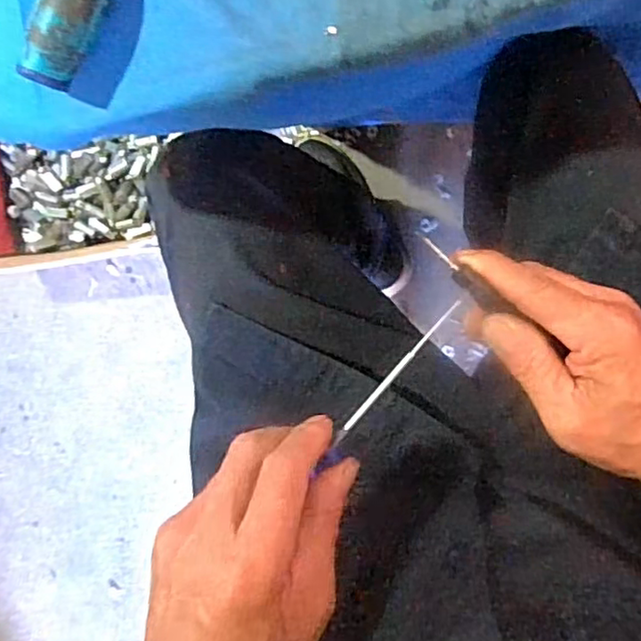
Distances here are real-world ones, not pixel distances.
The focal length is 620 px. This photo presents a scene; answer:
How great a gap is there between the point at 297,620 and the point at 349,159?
0.74 m

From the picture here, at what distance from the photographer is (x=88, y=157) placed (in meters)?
0.96

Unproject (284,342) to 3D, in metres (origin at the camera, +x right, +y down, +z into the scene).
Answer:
(-0.023, 0.012, 0.457)

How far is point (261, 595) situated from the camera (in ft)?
0.92

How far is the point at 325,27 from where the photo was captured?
0.990ft

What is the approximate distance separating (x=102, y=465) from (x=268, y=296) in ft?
2.37

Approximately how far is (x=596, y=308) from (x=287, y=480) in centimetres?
16.6

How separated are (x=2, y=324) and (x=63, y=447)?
0.742 ft

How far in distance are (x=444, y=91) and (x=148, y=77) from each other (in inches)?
10.81

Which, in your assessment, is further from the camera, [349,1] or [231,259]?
[231,259]

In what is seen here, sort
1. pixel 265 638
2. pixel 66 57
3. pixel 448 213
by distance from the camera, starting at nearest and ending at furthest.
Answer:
pixel 265 638
pixel 66 57
pixel 448 213

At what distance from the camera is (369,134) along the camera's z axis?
92.0 cm

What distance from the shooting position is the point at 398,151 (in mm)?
922

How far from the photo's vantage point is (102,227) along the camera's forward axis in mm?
997

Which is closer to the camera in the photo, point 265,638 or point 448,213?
point 265,638

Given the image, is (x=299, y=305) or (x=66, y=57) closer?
(x=66, y=57)

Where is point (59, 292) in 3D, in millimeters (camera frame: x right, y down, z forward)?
(-422, -58, 1095)

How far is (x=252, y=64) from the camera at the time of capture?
31.7cm

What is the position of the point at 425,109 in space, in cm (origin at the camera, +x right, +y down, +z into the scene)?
(9.3, -18.8, 52.1)

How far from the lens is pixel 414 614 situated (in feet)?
1.04

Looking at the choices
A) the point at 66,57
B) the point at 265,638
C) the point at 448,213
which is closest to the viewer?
the point at 265,638

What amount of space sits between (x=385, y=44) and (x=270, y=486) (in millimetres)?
217

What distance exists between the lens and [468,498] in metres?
0.34
